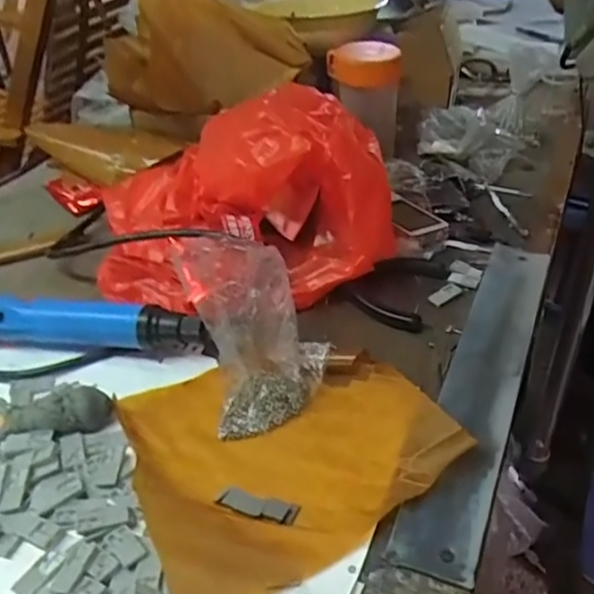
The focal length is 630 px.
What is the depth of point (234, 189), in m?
0.514
